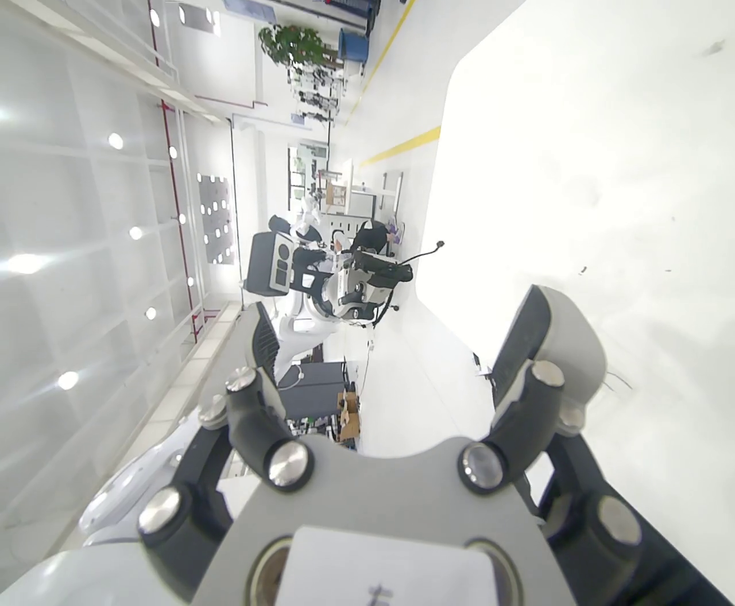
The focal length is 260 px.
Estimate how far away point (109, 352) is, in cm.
410.9
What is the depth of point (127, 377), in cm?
440.5
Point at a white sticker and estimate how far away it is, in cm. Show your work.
Location: (330, 567)
Edge pixels: (286, 566), (491, 566)
Size in pixels = 491 - 286 = 205 px
Real size ~ 3.5 cm
Depth = focal length * real size / size in pixels = 260 * 3.5 / 205 = 4.4 cm
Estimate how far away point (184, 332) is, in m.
5.751
